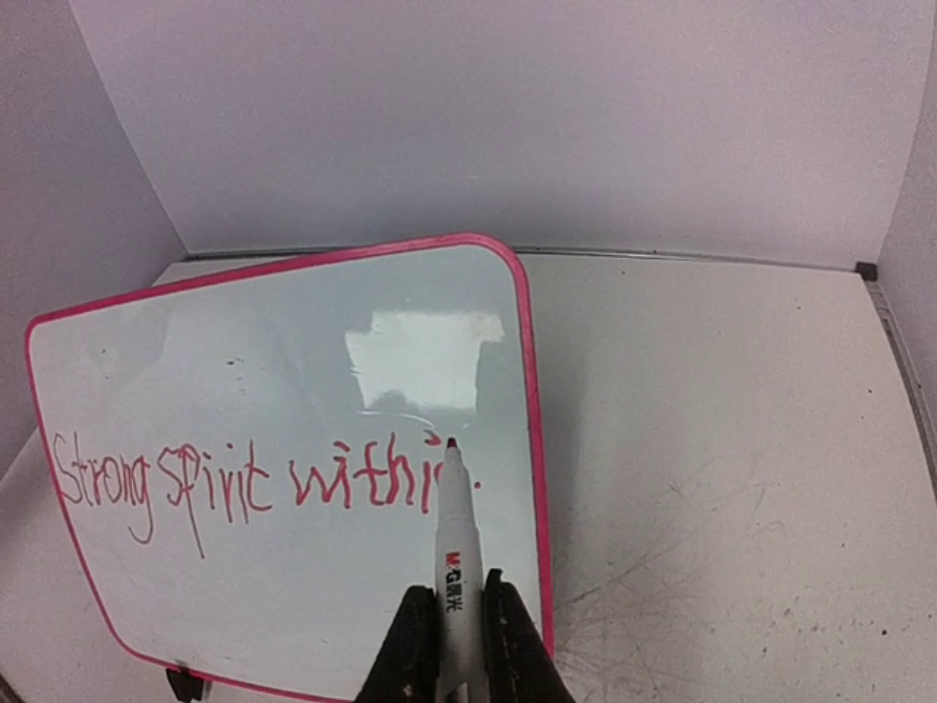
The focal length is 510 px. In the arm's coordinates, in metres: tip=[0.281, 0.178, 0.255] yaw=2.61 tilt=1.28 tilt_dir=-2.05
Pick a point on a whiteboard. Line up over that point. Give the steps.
Whiteboard: pixel (264, 366)
Going straight down, the gripper lands at: (469, 604)
Error right in the image ≈ -0.115 m
Error up in the image ≈ 0.145 m
Image right, in the arm's axes = (cos(yaw), sin(yaw)) = (cos(2.61), sin(2.61)) = (-0.862, 0.507)
Image up, in the arm's axes = (-sin(yaw), cos(yaw)) = (-0.507, -0.862)
Move = error right × image right + error up × image up = -0.115 × (-0.862, 0.507) + 0.145 × (-0.507, -0.862) = (0.026, -0.183) m
Target = tip + move = (0.281, 0.178) + (0.026, -0.183) = (0.307, -0.005) m
Length of the move = √(0.026² + (-0.183)²) = 0.185 m
Lined up before moving (within 0.02 m)? 0.185 ≥ 0.02, so no
